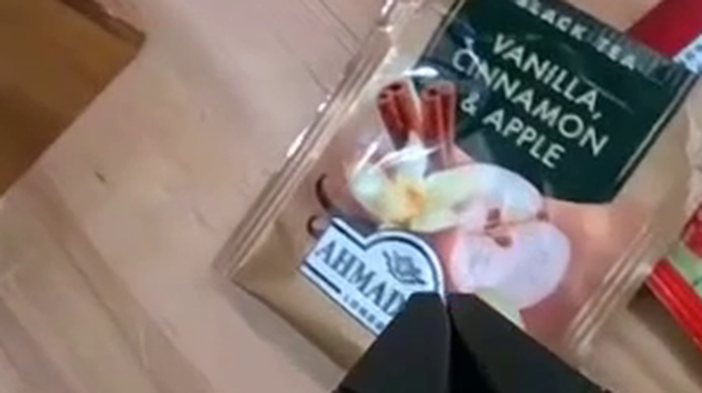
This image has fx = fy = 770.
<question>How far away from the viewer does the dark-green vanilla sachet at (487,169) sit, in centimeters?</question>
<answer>Maybe 13.0 cm.</answer>
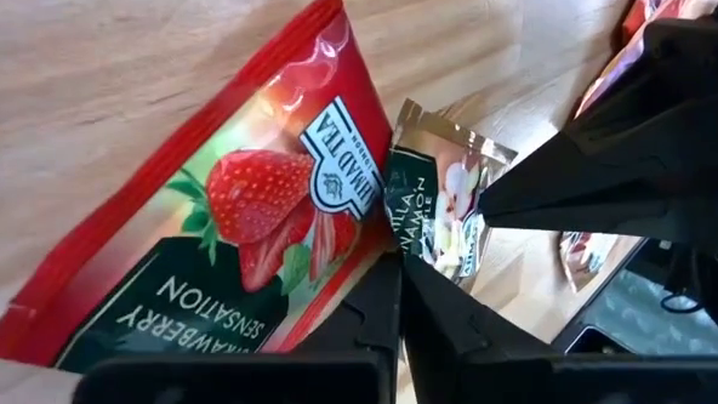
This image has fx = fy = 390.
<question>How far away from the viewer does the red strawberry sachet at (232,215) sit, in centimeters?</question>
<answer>Maybe 8.1 cm.</answer>
